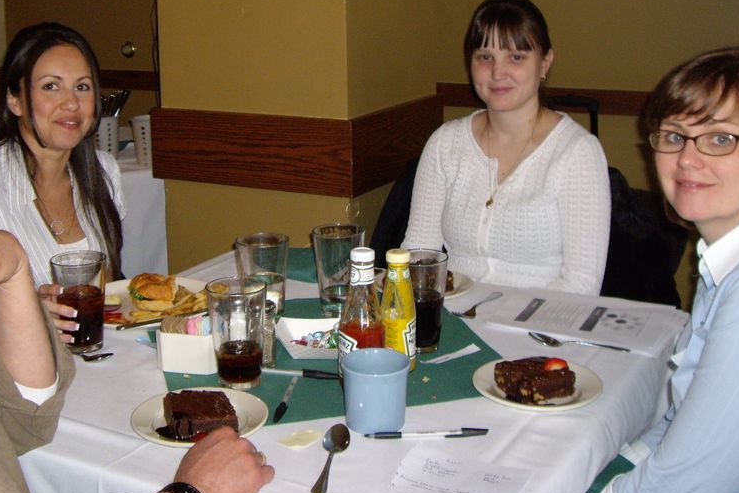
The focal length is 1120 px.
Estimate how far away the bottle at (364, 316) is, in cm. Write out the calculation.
Edge pixels: (365, 246), (339, 370)
Actual span ~ 18.3 cm
Apparent span = sqrt((365 - 339)**2 + (370 - 246)**2) = 127 px
Depth = focal length * actual span / apparent span = 1120 * 18.3 / 127 = 161.4 cm
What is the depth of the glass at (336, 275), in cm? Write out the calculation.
Edge pixels: (324, 225), (336, 316)
Actual span ~ 15.7 cm
Apparent span = sqrt((336 - 324)**2 + (316 - 225)**2) = 92 px
Depth = focal length * actual span / apparent span = 1120 * 15.7 / 92 = 191.1 cm
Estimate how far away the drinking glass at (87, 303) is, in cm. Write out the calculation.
Edge pixels: (79, 250), (79, 354)
Actual span ~ 16.3 cm
Apparent span = 354 - 250 = 104 px
Depth = focal length * actual span / apparent span = 1120 * 16.3 / 104 = 175.5 cm
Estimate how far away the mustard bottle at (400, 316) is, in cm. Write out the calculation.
Edge pixels: (407, 250), (411, 369)
Actual span ~ 17.8 cm
Apparent span = sqrt((411 - 407)**2 + (369 - 250)**2) = 119 px
Depth = focal length * actual span / apparent span = 1120 * 17.8 / 119 = 167.5 cm
